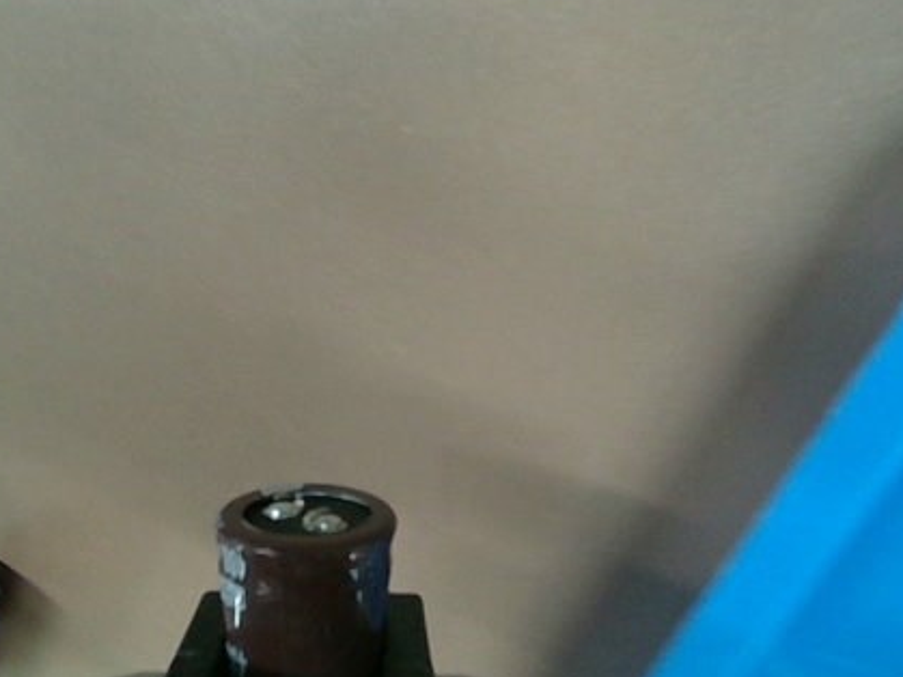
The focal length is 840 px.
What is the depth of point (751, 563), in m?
0.16
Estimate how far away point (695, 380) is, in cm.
18.7
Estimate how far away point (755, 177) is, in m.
0.17
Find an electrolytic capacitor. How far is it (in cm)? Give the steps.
Position in the image: (302, 632)
Edge pixels: (231, 673), (382, 673)
Span in pixels = 382 − 231 = 151 px
Physical span ≈ 2.4 cm
Depth = focal length × physical span ÷ span in pixels = 840 × 2.4 ÷ 151 = 13.4 cm
